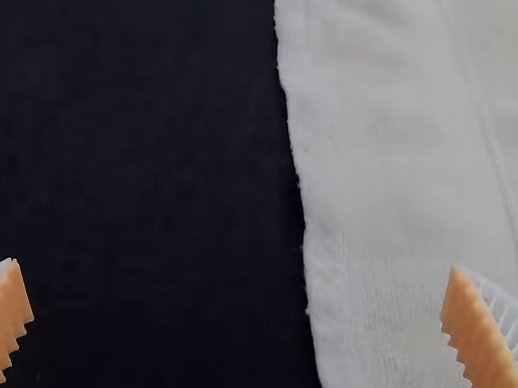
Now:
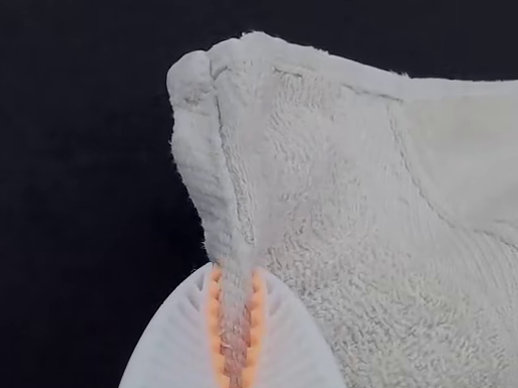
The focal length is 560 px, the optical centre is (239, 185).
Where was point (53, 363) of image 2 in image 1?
[173, 110]
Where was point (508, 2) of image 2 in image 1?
out of view
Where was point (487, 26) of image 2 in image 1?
out of view
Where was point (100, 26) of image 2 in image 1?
out of view
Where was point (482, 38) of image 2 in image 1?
out of view
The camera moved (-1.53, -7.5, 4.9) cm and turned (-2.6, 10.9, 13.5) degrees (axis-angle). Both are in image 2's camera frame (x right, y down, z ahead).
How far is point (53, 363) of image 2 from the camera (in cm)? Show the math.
Same point in image 1: (173, 110)
Lens distortion: too large to triangulate
Depth: about 14.1 cm
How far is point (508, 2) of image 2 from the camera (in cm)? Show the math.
Same point in image 1: out of view, so can't triangulate
Depth: about 25.8 cm
